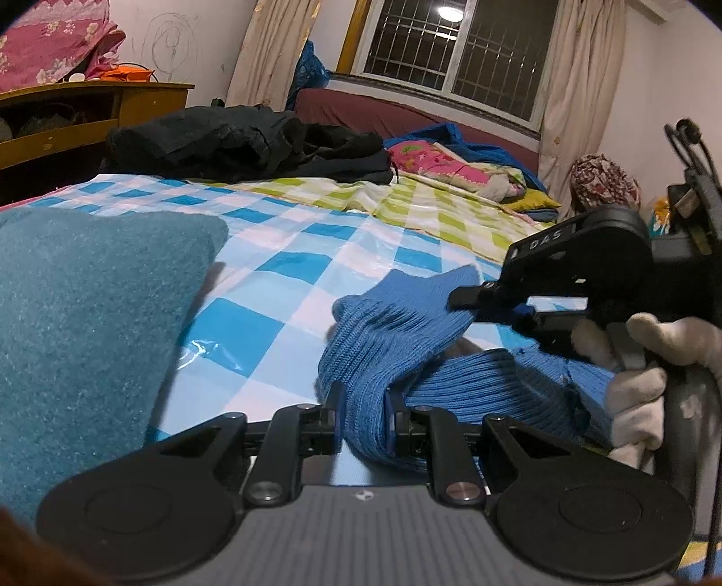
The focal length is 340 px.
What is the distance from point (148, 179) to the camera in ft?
1.618

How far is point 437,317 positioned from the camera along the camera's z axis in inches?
8.87

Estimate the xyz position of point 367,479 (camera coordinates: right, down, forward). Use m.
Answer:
(0.002, 0.074, 0.136)

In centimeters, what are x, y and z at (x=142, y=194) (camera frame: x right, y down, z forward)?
(-34.9, -18.7, 42.3)

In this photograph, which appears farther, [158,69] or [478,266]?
[158,69]

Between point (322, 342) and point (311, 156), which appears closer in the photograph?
point (322, 342)

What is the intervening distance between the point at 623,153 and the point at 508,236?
6.922 ft

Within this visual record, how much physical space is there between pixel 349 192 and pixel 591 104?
7.083ft

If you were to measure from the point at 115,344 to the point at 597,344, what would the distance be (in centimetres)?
22.3

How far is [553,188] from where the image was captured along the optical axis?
1.832m

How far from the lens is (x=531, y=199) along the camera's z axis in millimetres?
1621

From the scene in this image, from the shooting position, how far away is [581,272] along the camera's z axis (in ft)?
0.469

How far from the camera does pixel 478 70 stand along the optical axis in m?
1.861

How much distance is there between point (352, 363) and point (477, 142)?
6.827 feet

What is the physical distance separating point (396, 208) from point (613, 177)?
176.8cm

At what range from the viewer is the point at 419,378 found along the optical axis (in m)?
0.181

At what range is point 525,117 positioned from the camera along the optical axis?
195.5 centimetres

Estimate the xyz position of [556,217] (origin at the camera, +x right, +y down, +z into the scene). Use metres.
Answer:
(1.102, -0.544, 1.650)

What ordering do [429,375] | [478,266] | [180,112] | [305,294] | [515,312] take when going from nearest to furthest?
[429,375] < [515,312] < [305,294] < [478,266] < [180,112]

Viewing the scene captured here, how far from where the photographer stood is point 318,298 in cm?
26.6

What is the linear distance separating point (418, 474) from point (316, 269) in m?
0.210

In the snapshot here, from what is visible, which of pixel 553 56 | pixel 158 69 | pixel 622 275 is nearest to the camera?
pixel 622 275

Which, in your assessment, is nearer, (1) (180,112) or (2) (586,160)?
(1) (180,112)
